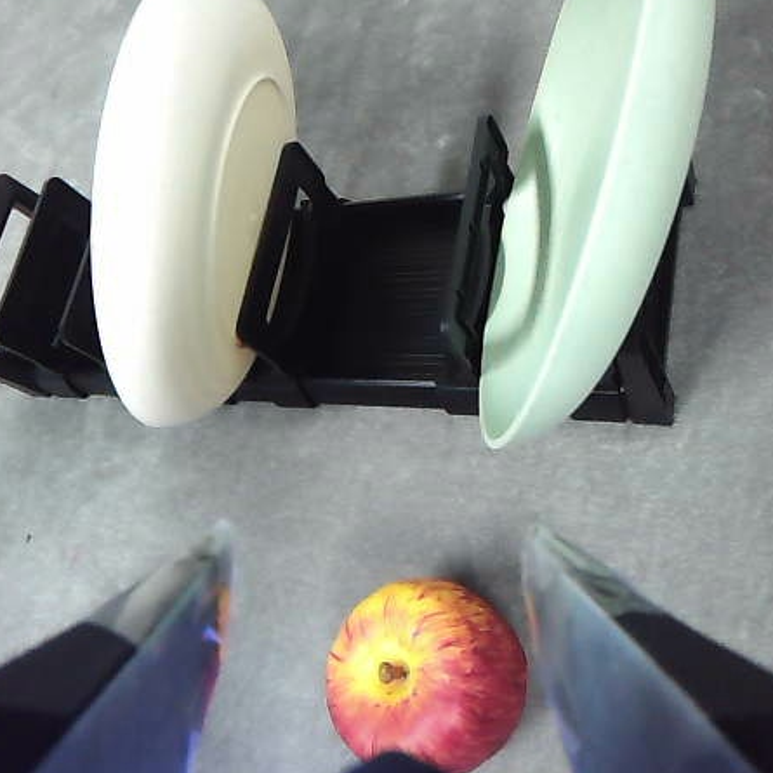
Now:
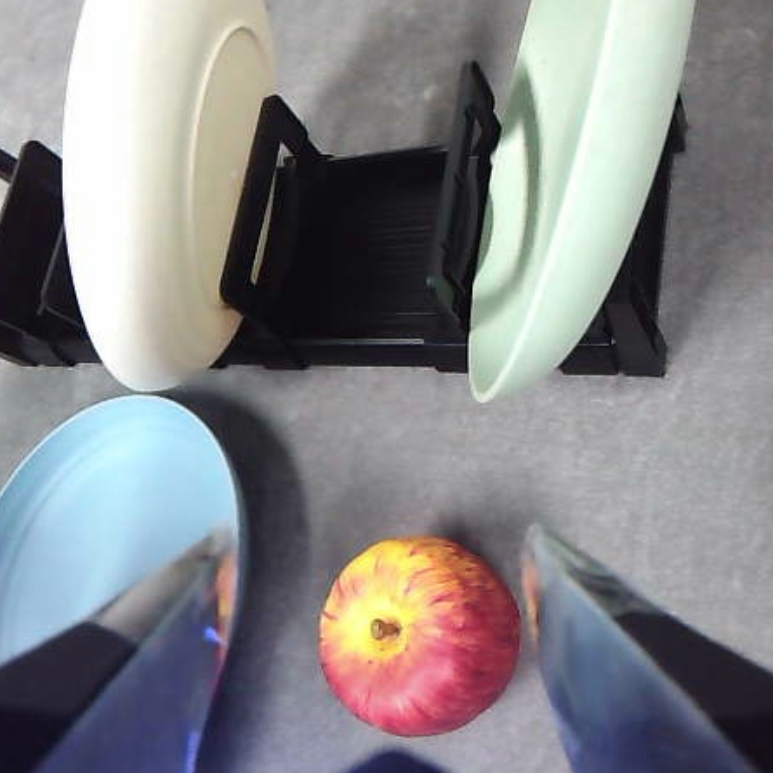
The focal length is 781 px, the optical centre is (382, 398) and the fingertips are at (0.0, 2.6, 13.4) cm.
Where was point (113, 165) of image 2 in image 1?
[139, 210]
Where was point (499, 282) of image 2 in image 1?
[512, 326]
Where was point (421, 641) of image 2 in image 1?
[429, 685]
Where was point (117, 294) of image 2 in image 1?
[137, 330]
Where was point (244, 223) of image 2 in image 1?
[261, 264]
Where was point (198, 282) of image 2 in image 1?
[216, 321]
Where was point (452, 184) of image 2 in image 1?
[467, 231]
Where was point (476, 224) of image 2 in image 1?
[488, 272]
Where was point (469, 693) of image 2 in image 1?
[476, 740]
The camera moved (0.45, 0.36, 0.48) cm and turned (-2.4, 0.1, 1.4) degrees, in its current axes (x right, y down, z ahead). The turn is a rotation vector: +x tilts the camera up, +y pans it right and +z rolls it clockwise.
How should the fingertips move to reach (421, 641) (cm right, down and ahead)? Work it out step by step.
Match in image 1: (429, 685)
Lens distortion: small, but the shift is too small to rely on once the turn is undone
Estimated depth ≈ 26.7 cm
Right of the camera = (x - centre x) * depth / focal length = (421 - 382) * 26.7 / 781 = 1.3 cm
Down from the camera = (y - centre y) * depth / focal length = (641 - 398) * 26.7 / 781 = 8.3 cm
Offset = (right, down, depth) - fingertips = (1.3, 8.3, 26.7) - (0.0, 2.6, 13.4) = (1.3, 5.7, 13.3) cm
Between the fingers? no
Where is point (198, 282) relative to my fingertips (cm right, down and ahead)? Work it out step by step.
Match in image 1: (216, 321)
Lens distortion: small, but the shift is too small to rely on once the turn is undone
Estimated depth ≈ 31.3 cm
Right of the camera = (x - centre x) * depth / focal length = (198 - 382) * 31.3 / 781 = -7.4 cm
Down from the camera = (y - centre y) * depth / focal length = (282 - 398) * 31.3 / 781 = -4.6 cm
Offset = (right, down, depth) - fingertips = (-7.4, -4.6, 31.3) - (0.0, 2.6, 13.4) = (-7.4, -7.2, 17.9) cm
Between the fingers? no
